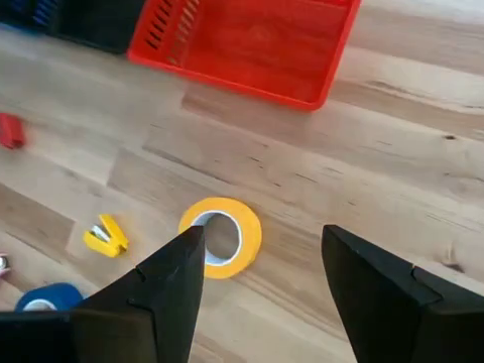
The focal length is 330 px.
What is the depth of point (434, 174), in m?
0.230
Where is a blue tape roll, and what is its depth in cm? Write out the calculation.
Location: (56, 296)
Edges: (21, 297), (81, 296)
Apparent span = √((81 − 21)² + (297 − 296)²) = 60 px
Real span ≈ 5.4 cm
Depth = focal length × real span / apparent span = 330 × 5.4 / 60 = 29.7 cm
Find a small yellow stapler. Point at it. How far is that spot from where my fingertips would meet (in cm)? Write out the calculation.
Where the fingertips would meet: pixel (266, 236), depth ≈ 10.9 cm
Small yellow stapler: pixel (104, 238), depth ≈ 28.7 cm
Ahead = object depth − fingertip depth = 28.7 − 10.9 = 17.8 cm
Right of the fingertips ≈ -12.6 cm
Down from the fingertips ≈ 3.2 cm
Total distance = √(ahead² + right² + down²) = √(17.8² + (-12.6)² + 3.2²) = 22.0 cm
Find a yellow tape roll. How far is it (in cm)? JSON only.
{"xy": [221, 268], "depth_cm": 24.1}
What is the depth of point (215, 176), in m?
0.276
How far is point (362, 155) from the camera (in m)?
0.244
